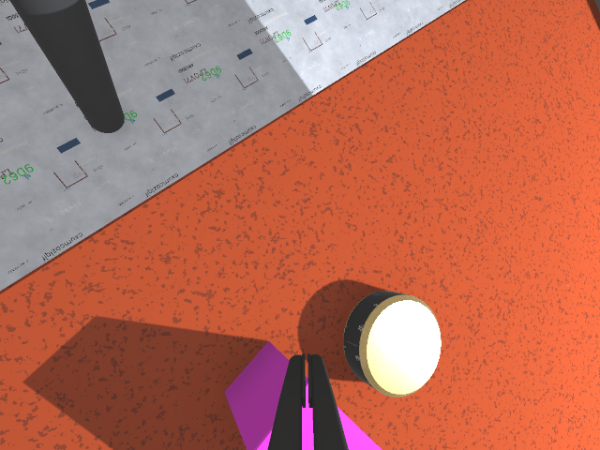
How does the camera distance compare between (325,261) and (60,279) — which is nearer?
(60,279)

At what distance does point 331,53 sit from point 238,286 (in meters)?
1.138

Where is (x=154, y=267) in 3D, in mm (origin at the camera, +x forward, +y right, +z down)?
(240, -106, 31)

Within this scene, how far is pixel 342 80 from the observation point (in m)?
0.309

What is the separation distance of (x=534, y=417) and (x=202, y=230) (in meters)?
0.429

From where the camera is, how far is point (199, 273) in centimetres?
25.2

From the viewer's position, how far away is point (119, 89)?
3.002 ft

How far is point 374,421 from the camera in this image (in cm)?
30.1

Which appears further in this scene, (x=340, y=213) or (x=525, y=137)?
(x=525, y=137)

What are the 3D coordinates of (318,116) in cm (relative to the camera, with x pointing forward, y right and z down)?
(29.7, 1.6, -9.8)

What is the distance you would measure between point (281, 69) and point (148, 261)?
1.020 metres

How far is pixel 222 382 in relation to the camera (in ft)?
0.832

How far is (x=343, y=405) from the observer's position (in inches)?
11.44

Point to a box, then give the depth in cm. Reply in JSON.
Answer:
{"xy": [262, 402], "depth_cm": 20.6}

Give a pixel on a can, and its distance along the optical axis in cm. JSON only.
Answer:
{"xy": [392, 342], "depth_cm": 27.2}

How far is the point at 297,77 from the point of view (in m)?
1.121

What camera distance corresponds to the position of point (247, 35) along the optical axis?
1063 mm

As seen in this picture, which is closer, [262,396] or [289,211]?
[262,396]

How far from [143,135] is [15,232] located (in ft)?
1.297
